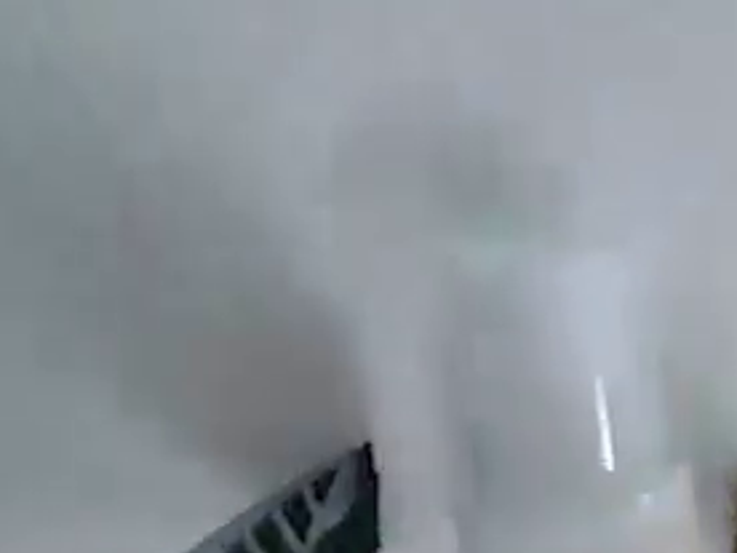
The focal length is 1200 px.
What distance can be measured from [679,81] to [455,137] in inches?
0.93

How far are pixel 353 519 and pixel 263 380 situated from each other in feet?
0.07

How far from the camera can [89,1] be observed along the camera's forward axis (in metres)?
0.12

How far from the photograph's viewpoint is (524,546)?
129 mm

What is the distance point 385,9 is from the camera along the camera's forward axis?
0.396 ft

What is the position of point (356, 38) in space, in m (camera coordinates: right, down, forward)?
(-0.001, -0.024, 0.122)

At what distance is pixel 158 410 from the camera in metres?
0.13

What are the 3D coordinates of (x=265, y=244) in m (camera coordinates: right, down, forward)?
(-0.011, -0.003, 0.128)

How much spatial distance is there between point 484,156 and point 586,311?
0.065 feet

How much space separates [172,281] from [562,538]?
5.0 cm

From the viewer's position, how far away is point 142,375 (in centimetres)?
13.2

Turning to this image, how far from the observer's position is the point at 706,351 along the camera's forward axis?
0.13 meters

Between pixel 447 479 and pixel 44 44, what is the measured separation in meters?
0.06

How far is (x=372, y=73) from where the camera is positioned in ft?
0.40

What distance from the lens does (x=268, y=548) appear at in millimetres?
111

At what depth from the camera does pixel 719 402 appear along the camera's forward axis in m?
0.13

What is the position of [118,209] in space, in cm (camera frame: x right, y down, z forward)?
(-2.6, -0.7, 12.7)
